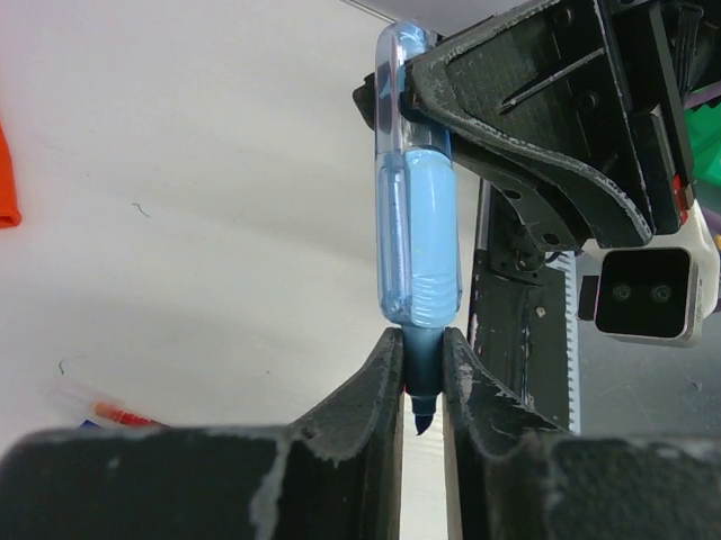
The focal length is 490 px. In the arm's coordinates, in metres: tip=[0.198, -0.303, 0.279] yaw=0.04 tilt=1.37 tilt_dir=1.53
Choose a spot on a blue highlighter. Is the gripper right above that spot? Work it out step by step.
Blue highlighter: at (417, 218)
Spot straight below the gripper: (423, 332)
Error right in the picture ≈ -0.013 m
Error up in the picture ≈ 0.020 m
Picture right, in the arm's axes = (cos(yaw), sin(yaw)) = (cos(0.04), sin(0.04)) = (0.999, 0.040)
Picture up, in the arm's axes = (-sin(yaw), cos(yaw)) = (-0.040, 0.999)
Move = error right × picture right + error up × picture up = -0.013 × (0.999, 0.040) + 0.020 × (-0.040, 0.999) = (-0.014, 0.019) m
Target = tip + move = (0.198, -0.303) + (-0.014, 0.019) = (0.184, -0.284) m
Length of the move = √((-0.014)² + 0.019²) = 0.024 m
Lined up (within 0.02 m)? 0.024 ≥ 0.02, so no
